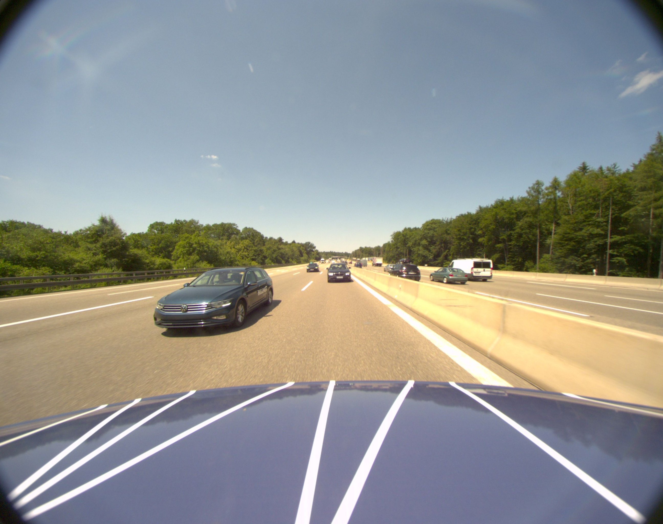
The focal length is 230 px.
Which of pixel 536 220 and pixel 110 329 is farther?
pixel 536 220

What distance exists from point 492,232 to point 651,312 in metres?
75.2

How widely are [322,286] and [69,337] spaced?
11.4 m

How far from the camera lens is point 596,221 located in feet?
178

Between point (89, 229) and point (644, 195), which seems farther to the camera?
point (644, 195)

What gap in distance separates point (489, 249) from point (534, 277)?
55.3m

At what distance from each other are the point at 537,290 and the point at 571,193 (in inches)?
1998

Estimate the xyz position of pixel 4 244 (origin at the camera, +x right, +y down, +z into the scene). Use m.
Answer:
(-27.30, -1.67, 19.40)

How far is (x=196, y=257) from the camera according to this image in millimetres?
42358

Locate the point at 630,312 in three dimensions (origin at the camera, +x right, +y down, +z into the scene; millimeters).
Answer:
(11646, 1871, 9097)

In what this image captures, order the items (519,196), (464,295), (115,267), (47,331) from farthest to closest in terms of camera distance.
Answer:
(519,196), (115,267), (464,295), (47,331)

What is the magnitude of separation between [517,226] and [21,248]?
90424 mm

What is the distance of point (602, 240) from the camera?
4722cm

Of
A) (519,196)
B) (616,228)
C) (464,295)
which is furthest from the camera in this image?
(519,196)

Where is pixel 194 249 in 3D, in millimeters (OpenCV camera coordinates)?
(-27367, -3071, 46000)

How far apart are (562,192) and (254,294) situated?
237ft

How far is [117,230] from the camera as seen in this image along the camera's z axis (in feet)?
90.0

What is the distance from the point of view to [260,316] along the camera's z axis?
24.3ft

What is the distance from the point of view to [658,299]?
42.2ft

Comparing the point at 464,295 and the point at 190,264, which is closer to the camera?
the point at 464,295

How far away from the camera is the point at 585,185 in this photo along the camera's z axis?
4781 centimetres

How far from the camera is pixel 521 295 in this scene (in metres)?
13.2

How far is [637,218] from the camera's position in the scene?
135ft
